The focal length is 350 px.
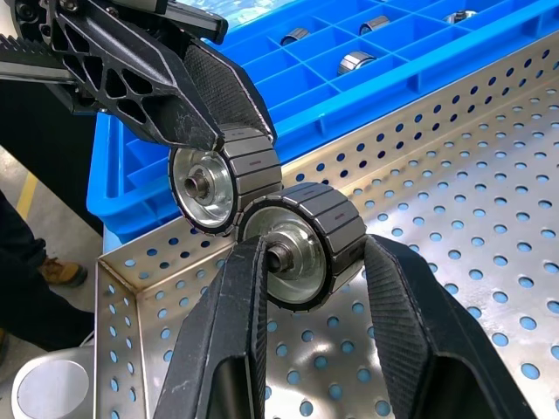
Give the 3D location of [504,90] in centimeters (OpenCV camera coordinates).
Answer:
(16.9, -8.7, 25.1)

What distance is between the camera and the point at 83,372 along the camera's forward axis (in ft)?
1.127

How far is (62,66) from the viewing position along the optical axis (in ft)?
0.403

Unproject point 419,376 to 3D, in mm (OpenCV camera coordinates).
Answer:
(26, 30, 61)

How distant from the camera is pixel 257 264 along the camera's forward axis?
0.270ft

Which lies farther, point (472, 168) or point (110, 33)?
point (472, 168)

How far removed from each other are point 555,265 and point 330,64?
23.7cm

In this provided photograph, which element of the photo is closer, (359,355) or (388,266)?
(388,266)

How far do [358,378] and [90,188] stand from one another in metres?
0.195

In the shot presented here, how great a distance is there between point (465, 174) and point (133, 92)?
205 mm

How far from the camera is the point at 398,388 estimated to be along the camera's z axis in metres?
0.071

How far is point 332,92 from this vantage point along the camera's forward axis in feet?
0.893

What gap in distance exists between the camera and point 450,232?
197 millimetres

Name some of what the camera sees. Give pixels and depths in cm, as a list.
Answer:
- roller (298, 240): 10.0 cm

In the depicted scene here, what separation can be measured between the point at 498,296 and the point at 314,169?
0.123 metres

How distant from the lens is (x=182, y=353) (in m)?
0.061

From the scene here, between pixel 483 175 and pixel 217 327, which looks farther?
pixel 483 175

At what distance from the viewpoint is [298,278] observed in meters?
0.105
